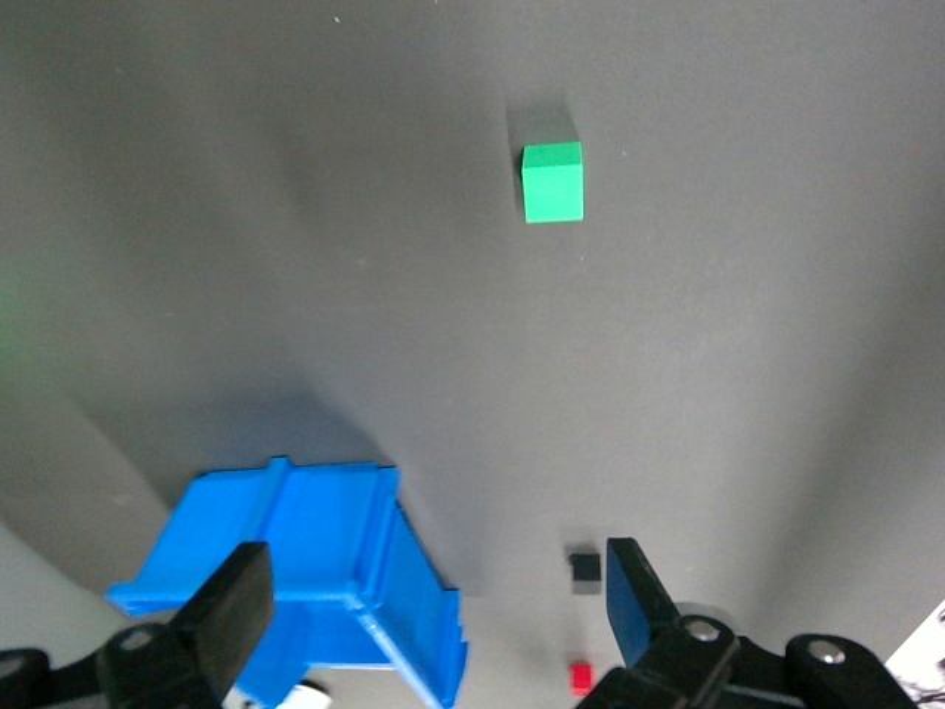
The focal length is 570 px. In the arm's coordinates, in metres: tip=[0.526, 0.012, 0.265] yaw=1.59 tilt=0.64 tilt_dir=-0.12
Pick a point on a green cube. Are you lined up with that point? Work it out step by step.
Green cube: at (554, 183)
Where the gripper would land, going straight down: (501, 174)
Offset right in the image ≈ 0.033 m
Offset up in the image ≈ 0.009 m
Image right, in the arm's axes = (cos(yaw), sin(yaw)) = (cos(1.59), sin(1.59)) = (-0.019, 1.000)
Image up, in the arm's axes = (-sin(yaw), cos(yaw)) = (-1.000, -0.019)
Move = offset right × image right + offset up × image up = 0.033 × (-0.019, 1.000) + 0.009 × (-1.000, -0.019) = (-0.010, 0.033) m
Goal = tip + move = (0.526, 0.012) + (-0.010, 0.033) = (0.516, 0.045) m
Length of the move = √((-0.010)² + 0.033²) = 0.034 m
Lined up (within 0.02 m)? 0.034 ≥ 0.02, so no
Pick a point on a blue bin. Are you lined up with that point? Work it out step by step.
Blue bin: at (296, 569)
Where the gripper would land, going straight down: (501, 174)
Offset right in the image ≈ -0.173 m
Offset up in the image ≈ -0.316 m
Image right, in the arm's axes = (cos(yaw), sin(yaw)) = (cos(1.59), sin(1.59)) = (-0.019, 1.000)
Image up, in the arm's axes = (-sin(yaw), cos(yaw)) = (-1.000, -0.019)
Move = offset right × image right + offset up × image up = -0.173 × (-0.019, 1.000) + (-0.316) × (-1.000, -0.019) = (0.319, -0.167) m
Goal = tip + move = (0.526, 0.012) + (0.319, -0.167) = (0.845, -0.155) m
Length of the move = √(0.319² + (-0.167)²) = 0.360 m
Lined up (within 0.02 m)? 0.360 ≥ 0.02, so no
